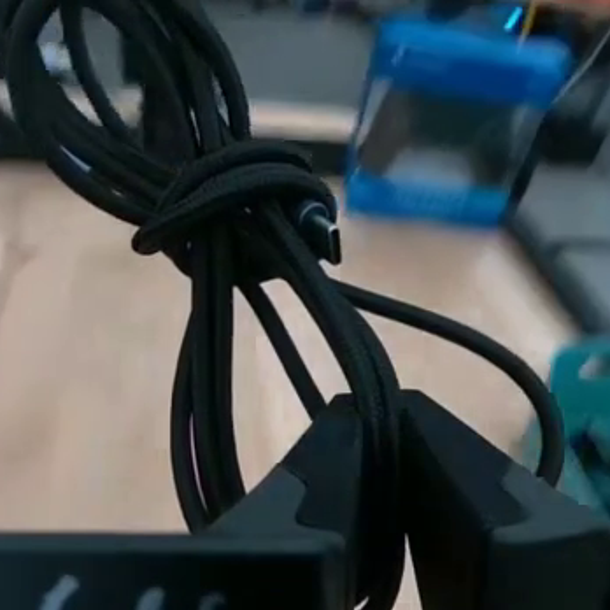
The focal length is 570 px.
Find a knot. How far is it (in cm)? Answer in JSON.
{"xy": [251, 177], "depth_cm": 10.7}
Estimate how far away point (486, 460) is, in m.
0.075
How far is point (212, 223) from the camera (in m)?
0.109
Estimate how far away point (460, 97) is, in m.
0.521
